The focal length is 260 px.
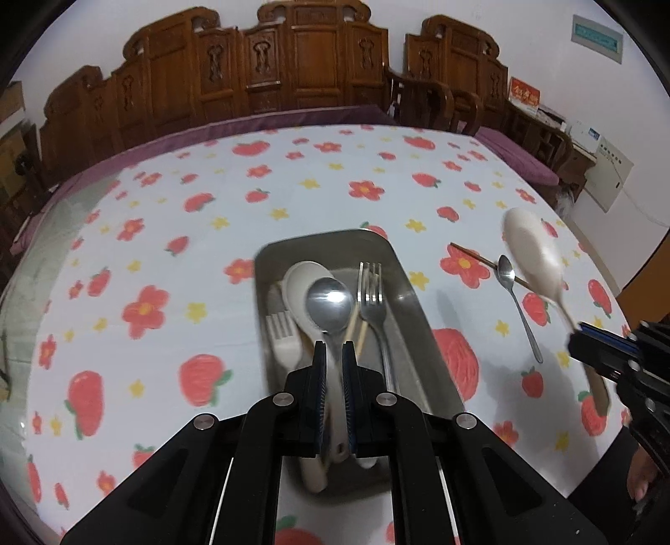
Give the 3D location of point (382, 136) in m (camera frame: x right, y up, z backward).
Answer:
(0.114, 0.351, -0.528)

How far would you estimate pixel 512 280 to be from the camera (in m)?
0.27

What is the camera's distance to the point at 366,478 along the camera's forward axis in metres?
0.16

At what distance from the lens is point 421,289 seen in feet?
0.88

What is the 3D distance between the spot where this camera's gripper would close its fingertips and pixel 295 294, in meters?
0.10

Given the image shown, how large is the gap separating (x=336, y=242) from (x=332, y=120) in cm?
88.1

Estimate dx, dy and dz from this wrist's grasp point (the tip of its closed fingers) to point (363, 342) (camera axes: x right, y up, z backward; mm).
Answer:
(26, -17, -97)

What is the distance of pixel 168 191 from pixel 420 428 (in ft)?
1.64

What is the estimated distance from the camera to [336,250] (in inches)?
9.75

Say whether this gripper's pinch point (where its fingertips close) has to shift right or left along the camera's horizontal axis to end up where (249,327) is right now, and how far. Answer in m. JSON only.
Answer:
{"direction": "left", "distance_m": 0.080}

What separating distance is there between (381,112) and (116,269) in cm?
115.6

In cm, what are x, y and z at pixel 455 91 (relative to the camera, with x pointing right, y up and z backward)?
(43.9, 70.2, -66.1)

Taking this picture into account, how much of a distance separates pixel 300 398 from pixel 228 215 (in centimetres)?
31.3

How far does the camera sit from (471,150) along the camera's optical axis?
545 mm

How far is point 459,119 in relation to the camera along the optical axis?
0.75 meters

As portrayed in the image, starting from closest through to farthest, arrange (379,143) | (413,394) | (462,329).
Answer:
(413,394), (462,329), (379,143)

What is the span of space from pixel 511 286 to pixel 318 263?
0.794 ft

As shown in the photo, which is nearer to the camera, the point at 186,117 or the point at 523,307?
the point at 523,307

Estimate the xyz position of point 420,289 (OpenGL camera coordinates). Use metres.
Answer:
(0.092, -0.005, -0.267)

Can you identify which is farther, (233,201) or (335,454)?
(233,201)

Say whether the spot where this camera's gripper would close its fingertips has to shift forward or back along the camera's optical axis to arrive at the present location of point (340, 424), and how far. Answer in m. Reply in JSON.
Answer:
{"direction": "forward", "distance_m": 0.036}

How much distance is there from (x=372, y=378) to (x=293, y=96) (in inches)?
49.49

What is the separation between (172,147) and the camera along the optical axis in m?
0.78

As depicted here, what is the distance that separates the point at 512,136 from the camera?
1.06 meters

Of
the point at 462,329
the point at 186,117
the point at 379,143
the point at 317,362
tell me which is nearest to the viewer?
the point at 317,362

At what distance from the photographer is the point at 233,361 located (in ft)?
0.70

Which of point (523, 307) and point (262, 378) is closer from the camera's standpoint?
point (262, 378)
